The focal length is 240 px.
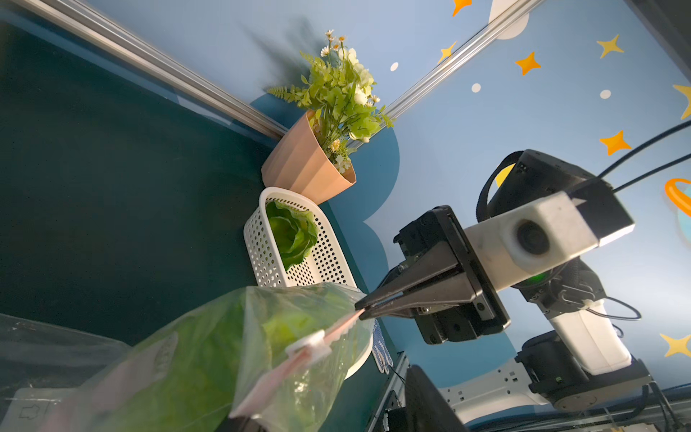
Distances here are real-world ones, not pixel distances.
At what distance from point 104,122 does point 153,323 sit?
27.2 centimetres

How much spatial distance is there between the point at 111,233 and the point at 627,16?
3.713 feet

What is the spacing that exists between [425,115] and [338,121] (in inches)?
15.61

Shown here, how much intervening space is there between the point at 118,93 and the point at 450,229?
508 millimetres

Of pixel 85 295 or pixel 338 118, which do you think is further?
pixel 338 118

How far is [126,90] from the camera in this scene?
387 millimetres

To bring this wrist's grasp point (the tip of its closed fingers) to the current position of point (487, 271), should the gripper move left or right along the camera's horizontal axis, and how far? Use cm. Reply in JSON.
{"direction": "right", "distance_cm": 11.0}

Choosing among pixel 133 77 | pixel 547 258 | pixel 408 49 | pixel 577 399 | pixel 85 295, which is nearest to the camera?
pixel 547 258

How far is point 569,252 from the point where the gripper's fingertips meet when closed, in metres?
0.140

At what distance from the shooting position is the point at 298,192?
56.0cm

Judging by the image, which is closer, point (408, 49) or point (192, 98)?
point (192, 98)

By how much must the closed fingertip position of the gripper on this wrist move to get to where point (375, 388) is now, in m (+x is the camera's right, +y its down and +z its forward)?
(0.085, 0.308, 0.500)

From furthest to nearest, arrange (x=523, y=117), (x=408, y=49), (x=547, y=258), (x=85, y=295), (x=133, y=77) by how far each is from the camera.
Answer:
(x=523, y=117) → (x=408, y=49) → (x=133, y=77) → (x=85, y=295) → (x=547, y=258)

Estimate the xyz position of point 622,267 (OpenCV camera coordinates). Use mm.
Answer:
(692, 77, 593)

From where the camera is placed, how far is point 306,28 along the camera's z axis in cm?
45.7

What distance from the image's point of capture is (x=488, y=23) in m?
0.675

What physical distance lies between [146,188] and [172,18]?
0.790 feet

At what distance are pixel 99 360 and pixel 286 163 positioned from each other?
0.414 m

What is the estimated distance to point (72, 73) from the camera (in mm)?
330

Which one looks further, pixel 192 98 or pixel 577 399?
pixel 192 98

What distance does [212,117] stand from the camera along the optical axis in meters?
0.527

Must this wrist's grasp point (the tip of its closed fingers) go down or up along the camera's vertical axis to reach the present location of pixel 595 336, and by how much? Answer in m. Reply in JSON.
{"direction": "down", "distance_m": 0.080}

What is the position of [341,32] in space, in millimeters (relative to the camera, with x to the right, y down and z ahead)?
(0, -386, 496)

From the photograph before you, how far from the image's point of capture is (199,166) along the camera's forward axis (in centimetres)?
44.2

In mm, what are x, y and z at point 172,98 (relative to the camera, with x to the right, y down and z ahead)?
(-317, -237, 454)

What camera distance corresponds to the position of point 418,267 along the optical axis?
0.580 feet

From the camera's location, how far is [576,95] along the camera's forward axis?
0.635 meters
